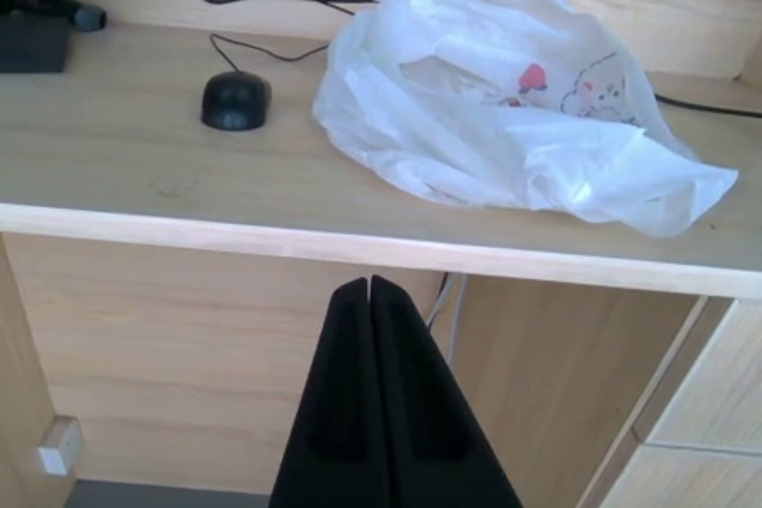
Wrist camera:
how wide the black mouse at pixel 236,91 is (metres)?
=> 0.049 m
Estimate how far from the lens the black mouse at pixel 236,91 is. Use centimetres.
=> 42.5 cm
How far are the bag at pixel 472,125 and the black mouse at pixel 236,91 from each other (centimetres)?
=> 19.9 cm
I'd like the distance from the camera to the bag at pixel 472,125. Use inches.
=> 12.1 in
